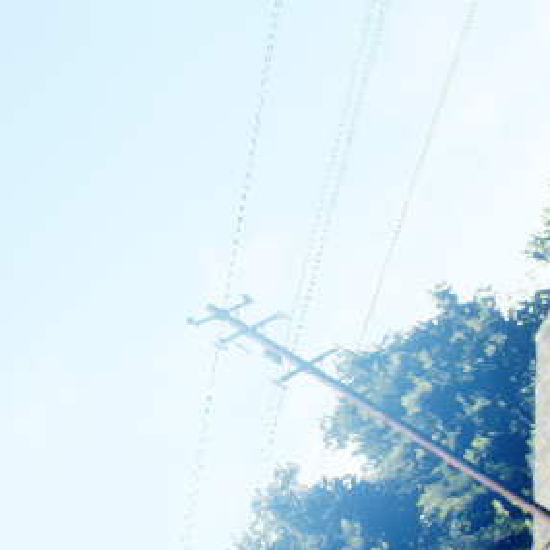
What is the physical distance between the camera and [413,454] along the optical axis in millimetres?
52610

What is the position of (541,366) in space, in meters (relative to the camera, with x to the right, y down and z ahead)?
(10.09, 3.83, 25.37)

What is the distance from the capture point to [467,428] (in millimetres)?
51365

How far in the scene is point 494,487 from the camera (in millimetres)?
11404

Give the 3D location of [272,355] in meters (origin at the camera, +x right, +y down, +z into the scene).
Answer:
(-0.10, 1.92, 14.14)

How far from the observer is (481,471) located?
11578 millimetres

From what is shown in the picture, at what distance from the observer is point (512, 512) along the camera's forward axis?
155 ft

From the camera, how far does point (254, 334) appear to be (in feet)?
47.1

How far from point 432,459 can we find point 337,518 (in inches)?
626

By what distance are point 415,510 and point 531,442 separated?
28.7 meters

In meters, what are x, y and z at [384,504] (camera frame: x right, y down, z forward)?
(12.83, 27.42, 71.98)

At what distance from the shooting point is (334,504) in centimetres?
6673

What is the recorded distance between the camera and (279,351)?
549 inches

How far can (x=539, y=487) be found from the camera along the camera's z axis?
23.3 metres
